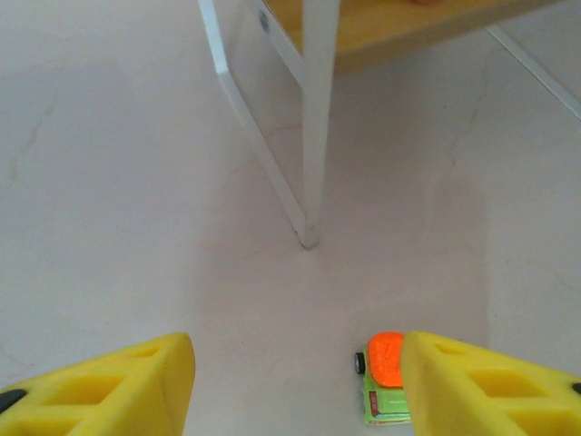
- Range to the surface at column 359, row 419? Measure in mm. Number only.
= 217
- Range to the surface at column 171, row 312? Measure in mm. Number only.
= 247
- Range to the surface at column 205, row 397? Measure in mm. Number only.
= 223
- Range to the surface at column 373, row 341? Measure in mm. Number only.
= 207
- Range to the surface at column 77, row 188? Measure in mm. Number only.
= 291
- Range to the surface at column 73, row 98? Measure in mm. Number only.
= 336
